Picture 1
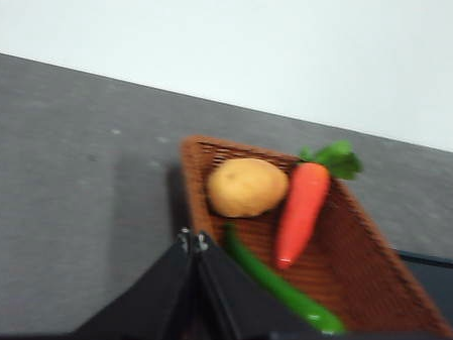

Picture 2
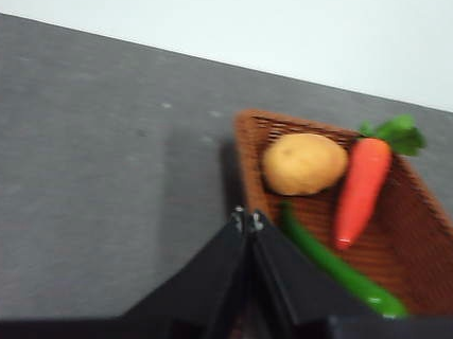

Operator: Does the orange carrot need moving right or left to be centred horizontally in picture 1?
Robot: left
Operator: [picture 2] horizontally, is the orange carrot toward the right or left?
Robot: right
